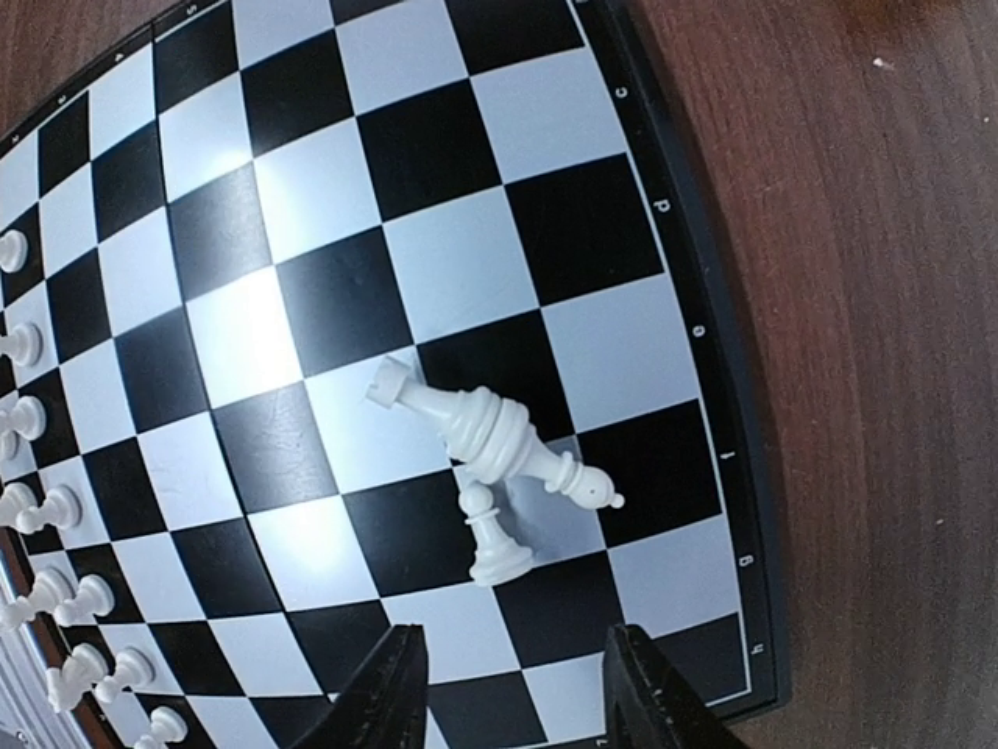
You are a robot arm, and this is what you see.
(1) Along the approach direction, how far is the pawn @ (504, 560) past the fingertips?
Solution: 2.8 cm or so.
